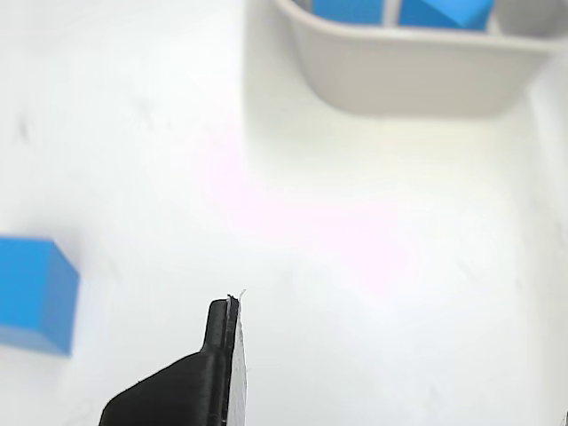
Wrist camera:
range to the white bin seen at 418,79 ... 35.2cm.
depth diff the surface at 255,206 - the surface at 483,393 ... 5.0cm.
depth of the surface at 496,115 ... 40.3cm.
